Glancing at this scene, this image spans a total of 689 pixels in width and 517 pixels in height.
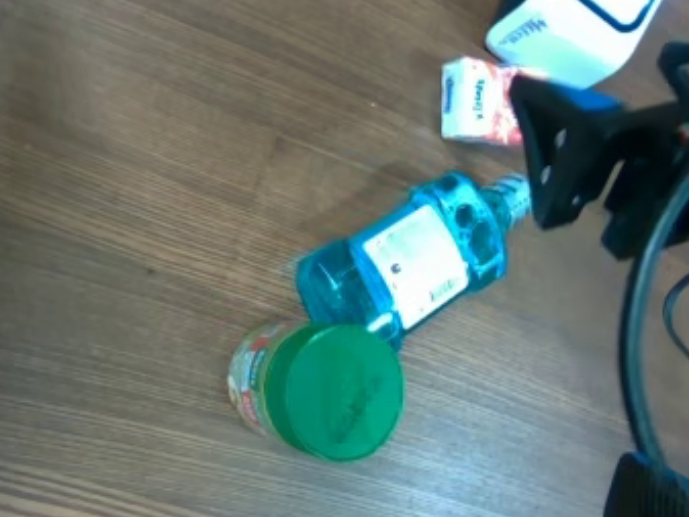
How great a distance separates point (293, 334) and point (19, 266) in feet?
0.481

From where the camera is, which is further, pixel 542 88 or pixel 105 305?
pixel 105 305

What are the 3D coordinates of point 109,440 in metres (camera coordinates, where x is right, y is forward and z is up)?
(-0.126, 0.343, -0.097)

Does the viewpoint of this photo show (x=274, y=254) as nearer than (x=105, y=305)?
No

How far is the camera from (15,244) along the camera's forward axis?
32.8 cm

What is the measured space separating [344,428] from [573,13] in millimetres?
313

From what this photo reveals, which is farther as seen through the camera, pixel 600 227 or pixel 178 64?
pixel 600 227

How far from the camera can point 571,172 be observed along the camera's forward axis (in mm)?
299

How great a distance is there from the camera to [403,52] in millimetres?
456

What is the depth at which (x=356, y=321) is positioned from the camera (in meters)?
0.384

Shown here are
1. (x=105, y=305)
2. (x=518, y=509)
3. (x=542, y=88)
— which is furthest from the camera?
(x=518, y=509)

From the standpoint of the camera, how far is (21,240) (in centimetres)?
33.0

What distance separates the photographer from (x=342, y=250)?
0.391 m

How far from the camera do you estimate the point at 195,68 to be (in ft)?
1.259

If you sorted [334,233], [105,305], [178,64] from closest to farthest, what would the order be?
[105,305]
[178,64]
[334,233]

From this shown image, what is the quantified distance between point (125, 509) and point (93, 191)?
0.566ft

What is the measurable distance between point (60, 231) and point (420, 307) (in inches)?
8.29

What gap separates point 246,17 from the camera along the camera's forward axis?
402 millimetres

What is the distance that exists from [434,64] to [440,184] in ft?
0.316

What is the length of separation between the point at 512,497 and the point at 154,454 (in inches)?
9.94

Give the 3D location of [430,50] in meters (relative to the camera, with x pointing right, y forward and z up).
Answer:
(0.058, 0.467, 0.145)

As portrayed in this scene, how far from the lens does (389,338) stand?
0.397 metres

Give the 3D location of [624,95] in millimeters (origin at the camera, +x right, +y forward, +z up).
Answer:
(224, 557, 132)
